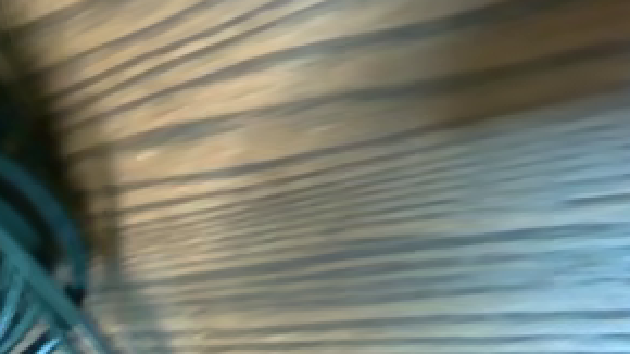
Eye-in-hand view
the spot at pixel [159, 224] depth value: 16cm
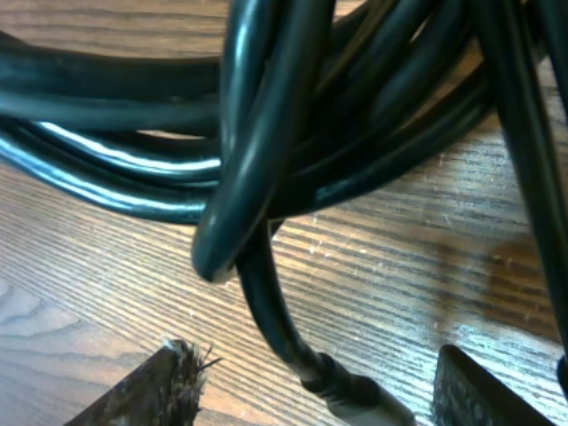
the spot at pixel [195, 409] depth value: 10cm
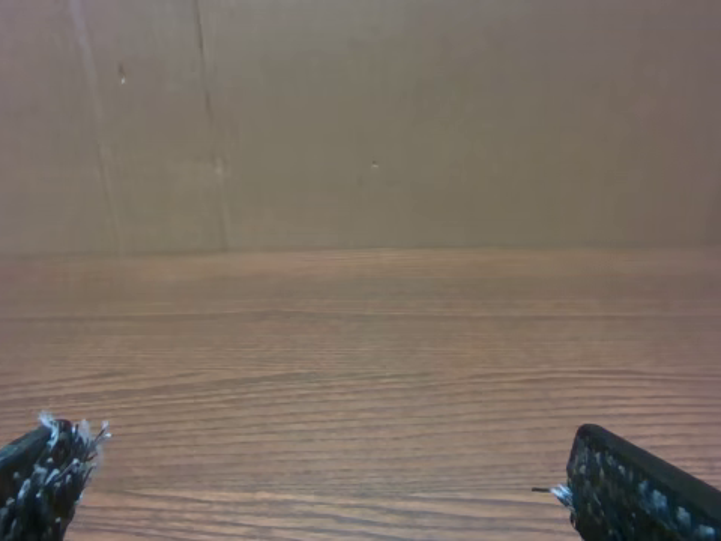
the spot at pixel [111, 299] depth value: 52cm
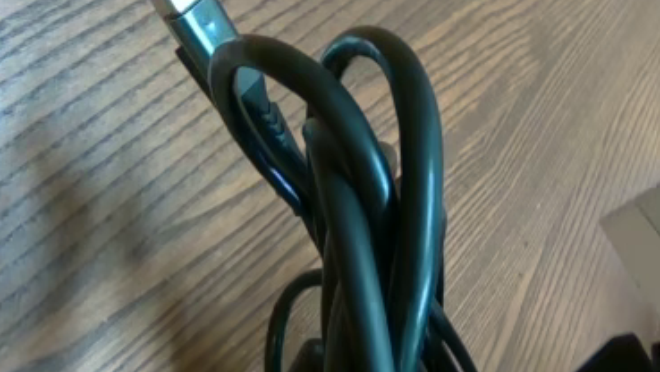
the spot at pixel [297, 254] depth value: 24cm
